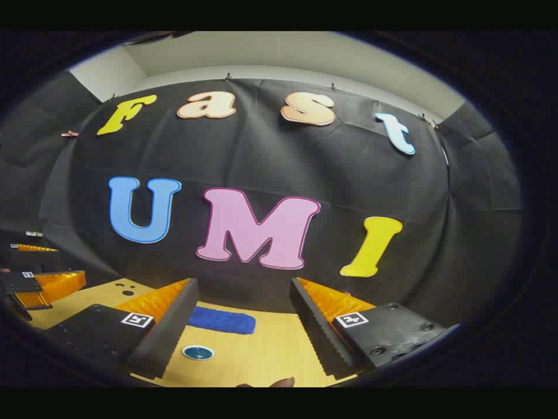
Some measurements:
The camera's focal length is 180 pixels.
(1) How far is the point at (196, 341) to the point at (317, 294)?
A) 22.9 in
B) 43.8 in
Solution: A) 22.9 in
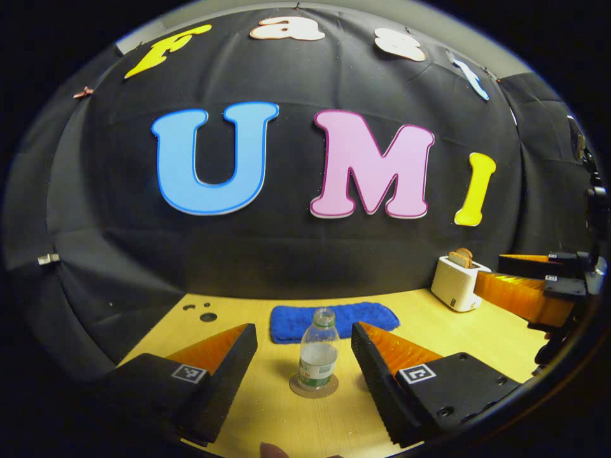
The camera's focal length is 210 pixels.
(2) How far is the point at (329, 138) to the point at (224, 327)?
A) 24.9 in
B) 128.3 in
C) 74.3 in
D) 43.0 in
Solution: A) 24.9 in
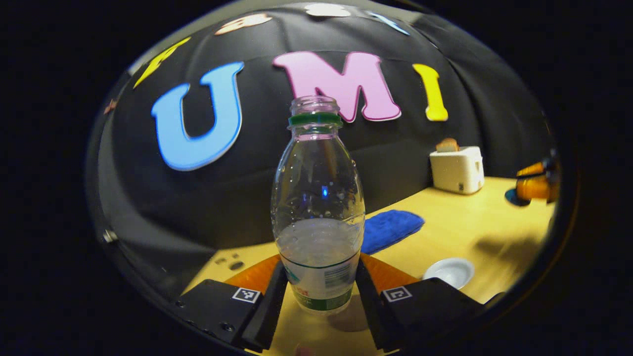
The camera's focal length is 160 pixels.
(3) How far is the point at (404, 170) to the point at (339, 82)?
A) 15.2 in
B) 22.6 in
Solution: A) 15.2 in
